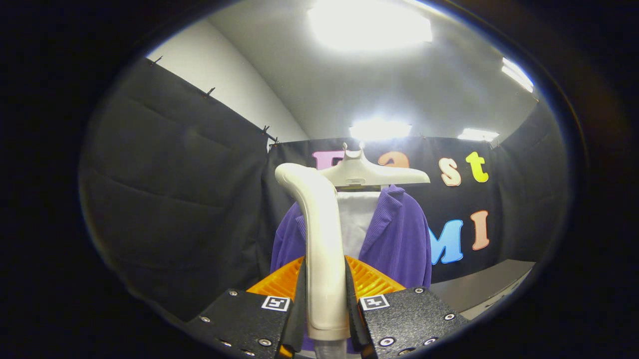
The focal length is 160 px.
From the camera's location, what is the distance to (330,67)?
1466 mm

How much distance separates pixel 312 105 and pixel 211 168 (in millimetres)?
2113

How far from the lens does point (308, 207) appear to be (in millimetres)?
138

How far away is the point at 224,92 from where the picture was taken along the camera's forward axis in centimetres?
99.4

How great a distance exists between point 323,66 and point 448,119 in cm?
226.1

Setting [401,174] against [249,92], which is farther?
[249,92]

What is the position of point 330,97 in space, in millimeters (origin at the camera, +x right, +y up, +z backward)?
(87, 1471, -2066)

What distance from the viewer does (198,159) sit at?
1.919 feet

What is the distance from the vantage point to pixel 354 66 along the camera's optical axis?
1415 mm

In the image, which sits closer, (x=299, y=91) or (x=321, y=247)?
(x=321, y=247)

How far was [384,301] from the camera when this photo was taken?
0.188ft

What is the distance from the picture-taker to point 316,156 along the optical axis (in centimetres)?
100.2

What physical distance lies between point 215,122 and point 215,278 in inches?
36.57

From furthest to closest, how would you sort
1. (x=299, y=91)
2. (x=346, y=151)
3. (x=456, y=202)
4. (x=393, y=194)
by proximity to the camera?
(x=299, y=91), (x=456, y=202), (x=346, y=151), (x=393, y=194)

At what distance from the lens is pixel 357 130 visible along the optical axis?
8.920 feet

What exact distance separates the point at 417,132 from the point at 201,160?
3198 millimetres

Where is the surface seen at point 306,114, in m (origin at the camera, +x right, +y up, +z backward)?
(-0.301, 1.361, -2.490)

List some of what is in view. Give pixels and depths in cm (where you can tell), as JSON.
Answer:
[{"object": "purple jacket", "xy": [397, 239], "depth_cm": 27.9}, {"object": "garment steamer", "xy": [319, 234], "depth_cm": 12.0}, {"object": "white inner panel", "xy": [355, 222], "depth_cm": 32.8}, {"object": "cream hanger", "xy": [372, 173]}]
